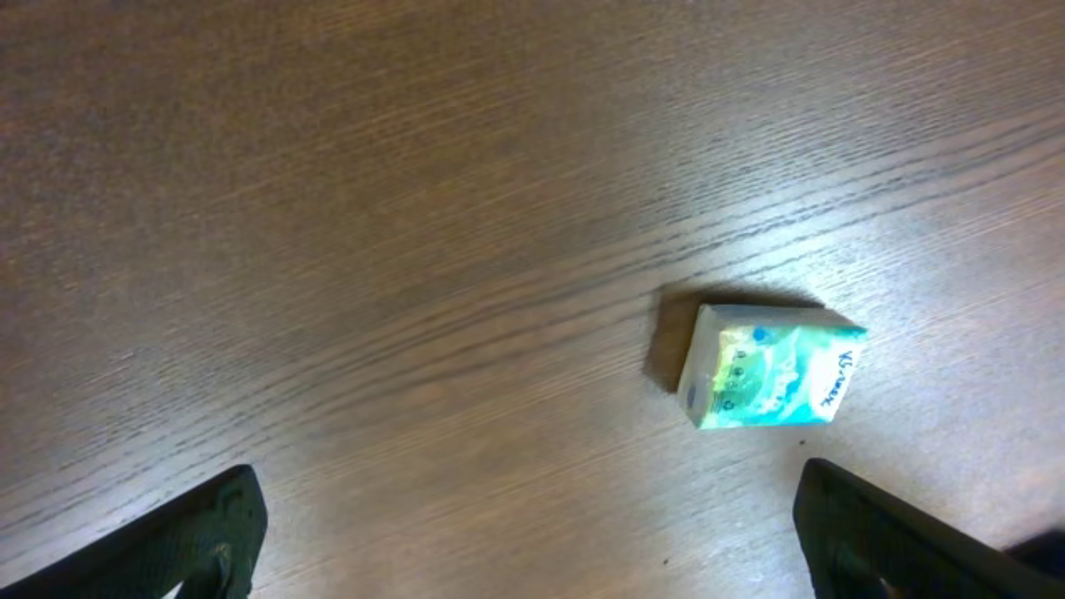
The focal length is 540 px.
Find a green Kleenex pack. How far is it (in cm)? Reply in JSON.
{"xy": [771, 363], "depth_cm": 23.1}
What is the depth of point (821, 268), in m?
0.252
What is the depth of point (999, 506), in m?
0.367
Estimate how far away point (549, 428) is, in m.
0.255
